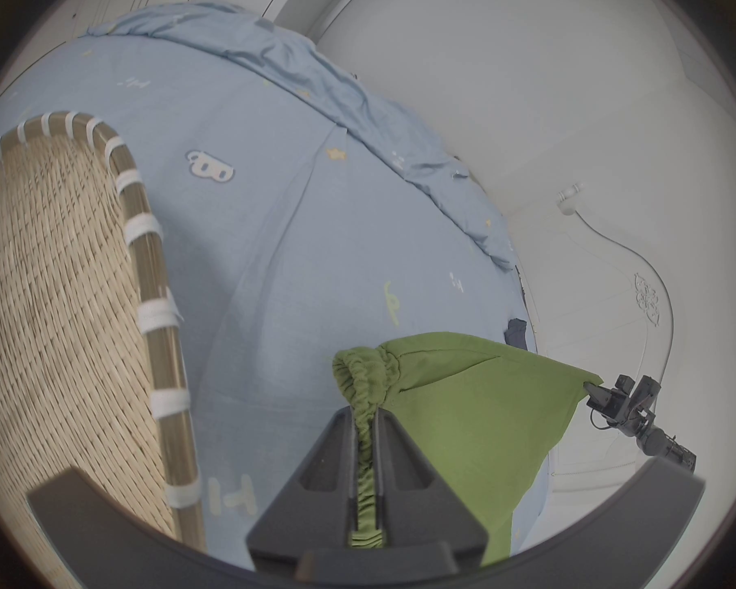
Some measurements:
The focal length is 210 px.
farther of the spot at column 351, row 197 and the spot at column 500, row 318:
the spot at column 500, row 318
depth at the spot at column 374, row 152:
14.7 in
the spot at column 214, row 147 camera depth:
6.2 in
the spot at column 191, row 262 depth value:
4.7 in
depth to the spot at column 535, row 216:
38.4 in
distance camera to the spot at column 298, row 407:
5.2 in
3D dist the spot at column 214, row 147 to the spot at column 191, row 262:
5.4 in
